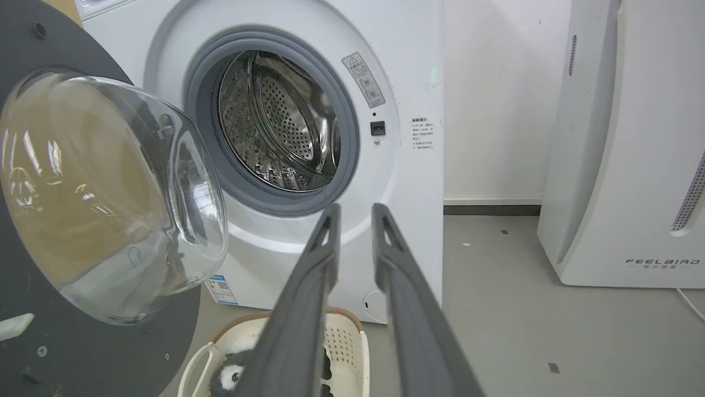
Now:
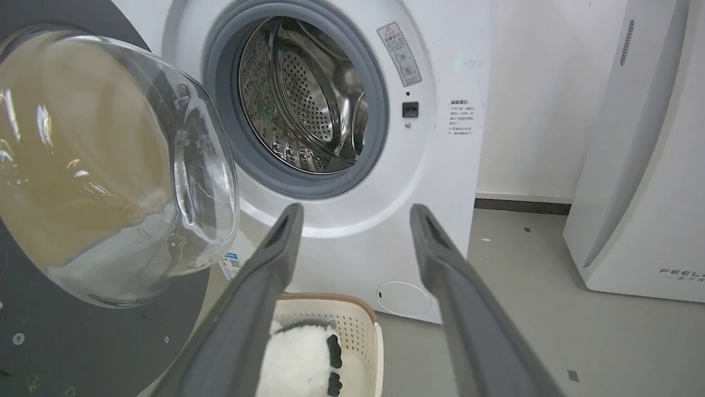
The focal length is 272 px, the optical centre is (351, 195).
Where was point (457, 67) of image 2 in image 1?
[414, 89]
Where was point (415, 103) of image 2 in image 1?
[382, 122]
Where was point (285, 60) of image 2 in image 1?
[264, 85]
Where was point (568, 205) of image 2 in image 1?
[539, 206]
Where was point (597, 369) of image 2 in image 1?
[575, 360]
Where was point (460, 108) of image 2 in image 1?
[421, 125]
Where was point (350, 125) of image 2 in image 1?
[329, 143]
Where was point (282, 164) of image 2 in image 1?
[264, 184]
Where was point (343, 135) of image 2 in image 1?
[324, 153]
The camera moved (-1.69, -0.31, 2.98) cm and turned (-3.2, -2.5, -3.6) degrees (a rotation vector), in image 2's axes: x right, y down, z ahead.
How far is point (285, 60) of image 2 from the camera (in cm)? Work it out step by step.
Same point in image 1: (264, 85)
Lens distortion: small
With the camera's turn undone = (264, 85) rotated by (3.2, 2.5, 3.6) degrees = (283, 63)
Disparity in y = 63 - 60 = 3 px, too small to triangulate
Depth: about 79.2 cm
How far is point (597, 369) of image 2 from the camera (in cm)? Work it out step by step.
Same point in image 1: (575, 360)
Lens distortion: too large to triangulate
Depth: about 48.0 cm
